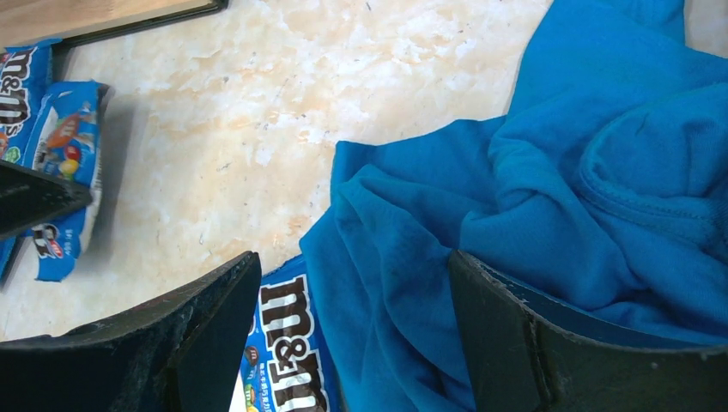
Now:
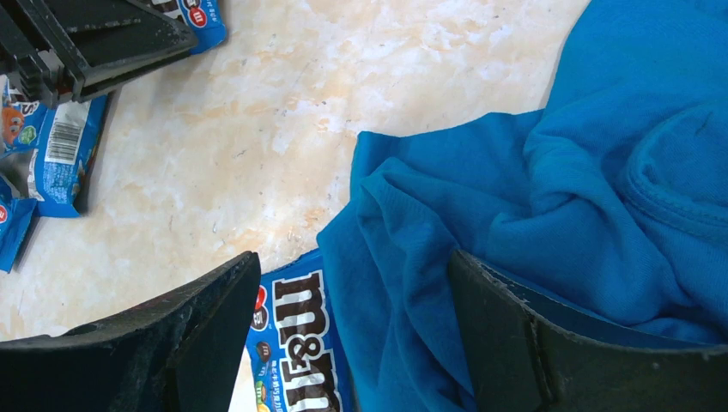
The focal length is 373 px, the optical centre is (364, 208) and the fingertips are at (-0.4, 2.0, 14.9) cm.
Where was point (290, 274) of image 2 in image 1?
[275, 279]
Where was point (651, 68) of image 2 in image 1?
[597, 75]
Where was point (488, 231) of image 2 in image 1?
[459, 228]
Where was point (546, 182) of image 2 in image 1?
[509, 180]
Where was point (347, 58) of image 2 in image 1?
[324, 73]
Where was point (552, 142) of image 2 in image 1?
[512, 145]
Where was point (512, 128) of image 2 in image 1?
[479, 133]
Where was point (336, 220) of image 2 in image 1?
[317, 225]
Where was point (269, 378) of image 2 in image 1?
[257, 380]
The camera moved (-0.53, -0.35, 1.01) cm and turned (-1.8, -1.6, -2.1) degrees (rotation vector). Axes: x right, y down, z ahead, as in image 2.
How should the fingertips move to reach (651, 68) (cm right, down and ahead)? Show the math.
Match in image 1: (597, 75)
Lens distortion: small
Corrected for the turn = (597, 75) rotated by (1.8, 1.6, 2.1) degrees = (620, 68)
Parallax in x = 620 - 651 = -31 px
Pixels from centre = 620 - 364 = 256 px
Depth = (focal length * move right - pixels from centre * move ahead) / parallax = (373 * (-0.53) - 256 * 1.01) / (-31) = (-197.69 - 258.56) / (-31) = -456.25 / (-31) = 14.7 cm
Right of the camera ≈ 11.5 cm
Down from the camera ≈ -5.6 cm
Offset = (right, down, depth) - fingertips = (11.5, -5.6, 14.7) - (-0.4, 2.0, 14.9) = (11.9, -7.6, -0.2) cm
Would closing now pinch that exact spot? no
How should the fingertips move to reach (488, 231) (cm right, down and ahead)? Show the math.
Match in image 1: (459, 228)
Lens distortion: small
Corrected for the turn = (459, 228) rotated by (1.8, 1.6, 2.1) degrees = (469, 220)
Parallax in x = 469 - 488 = -19 px
Pixels from centre = 469 - 364 = 105 px
Depth = (focal length * move right - pixels from centre * move ahead) / parallax = (373 * (-0.53) - 105 * 1.01) / (-19) = (-197.69 - 106.05) / (-19) = -303.74 / (-19) = 16.0 cm
Right of the camera = (x - centre x) * depth / focal length = (488 - 364) * 16.0 / 373 = 5.3 cm
Down from the camera = (y - centre y) * depth / focal length = (231 - 208) * 16.0 / 373 = 1.0 cm
Offset = (right, down, depth) - fingertips = (5.3, 1.0, 16.0) - (-0.4, 2.0, 14.9) = (5.7, -1.0, 1.1) cm
Would closing now pinch that exact spot? no
